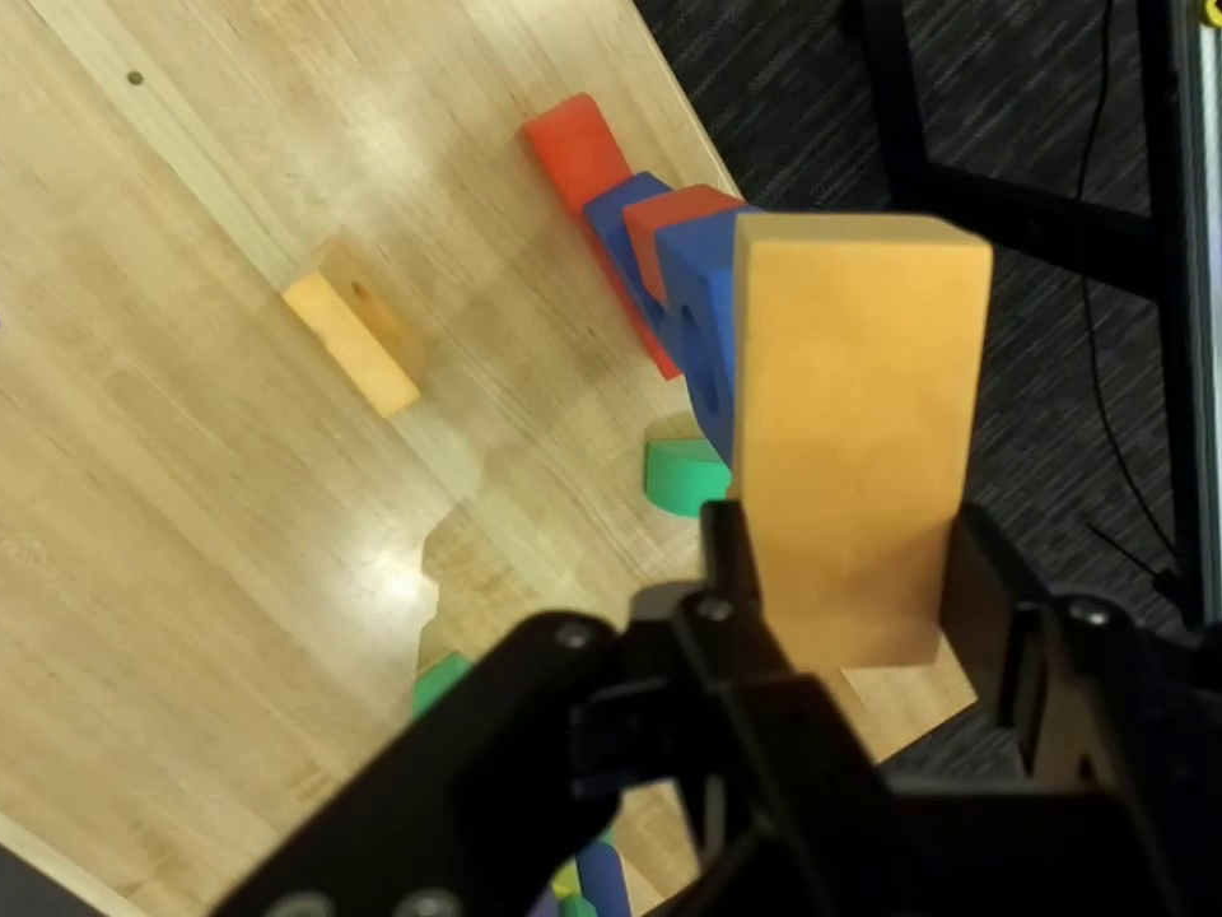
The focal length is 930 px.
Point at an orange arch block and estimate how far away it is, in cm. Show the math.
Location: (861, 409)
Endpoints: (734, 445), (968, 450)
Size in pixels = sqrt((968 - 734)**2 + (450 - 445)**2) = 234 px
Real size ~ 4.0 cm
Distance = focal length * real size / size in pixels = 930 * 4.0 / 234 = 15.9 cm
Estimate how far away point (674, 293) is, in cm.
31.8
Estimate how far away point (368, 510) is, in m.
0.556
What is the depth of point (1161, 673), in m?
0.105
